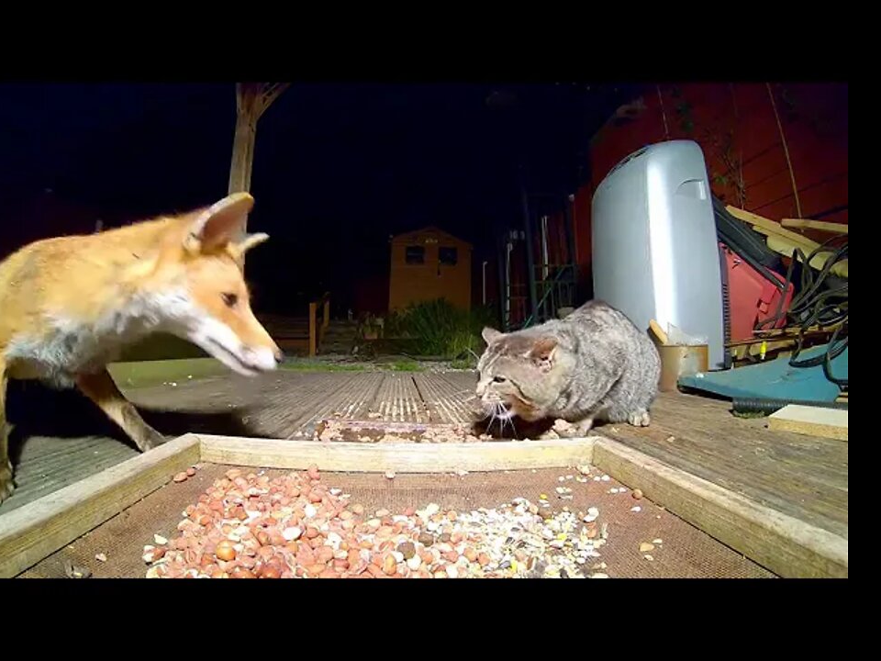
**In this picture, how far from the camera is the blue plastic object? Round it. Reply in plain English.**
I'd say 106 cm.

